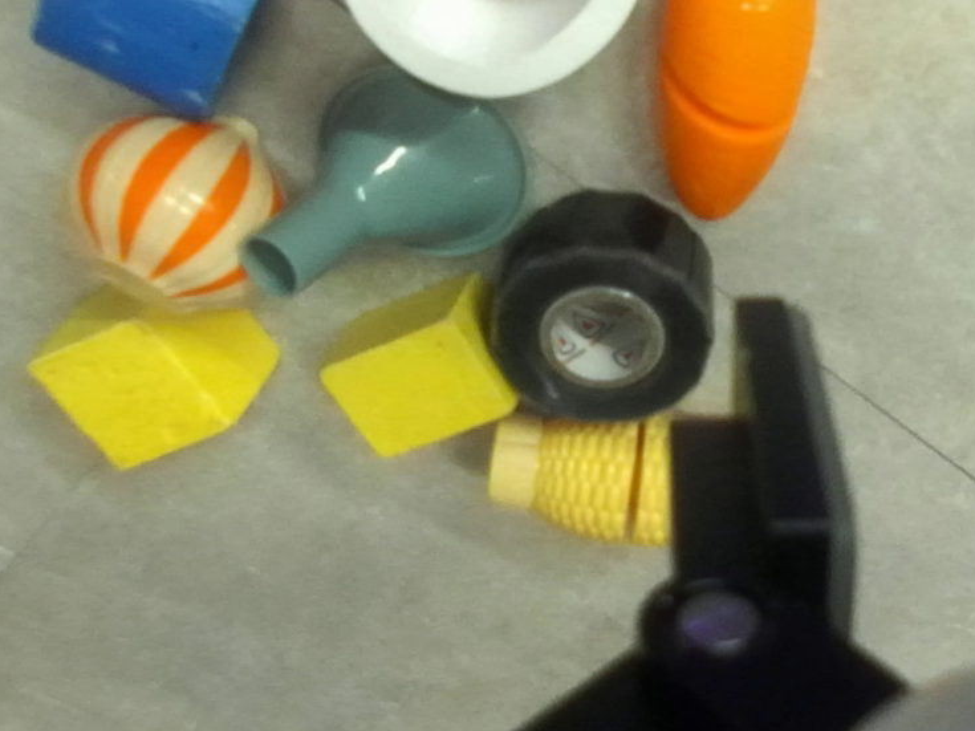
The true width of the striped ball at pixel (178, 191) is 4.4 centimeters.
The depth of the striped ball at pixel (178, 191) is 32.0 centimeters.
